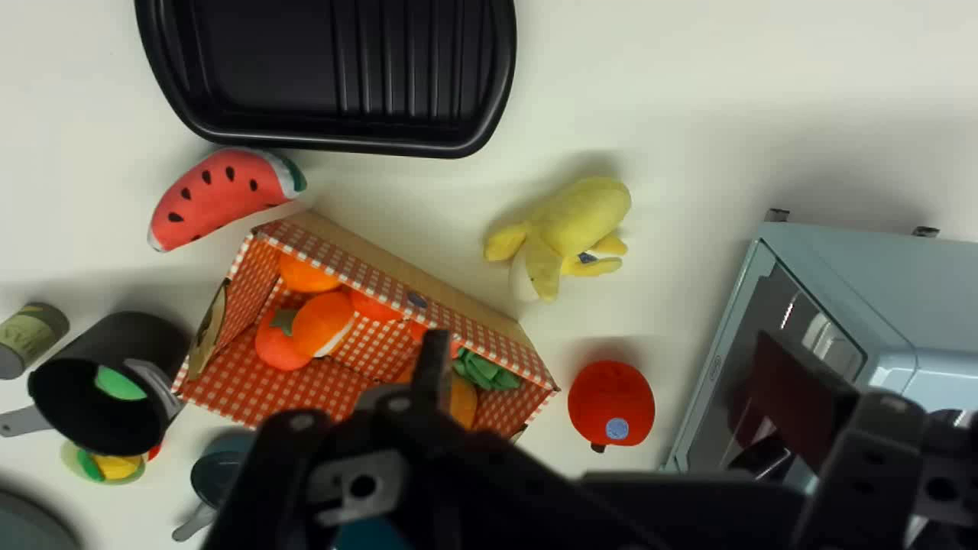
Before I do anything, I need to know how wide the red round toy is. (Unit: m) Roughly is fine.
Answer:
approximately 0.08m
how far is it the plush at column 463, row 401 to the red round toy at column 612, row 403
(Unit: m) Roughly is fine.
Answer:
approximately 0.13m
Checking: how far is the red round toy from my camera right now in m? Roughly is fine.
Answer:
approximately 0.50m
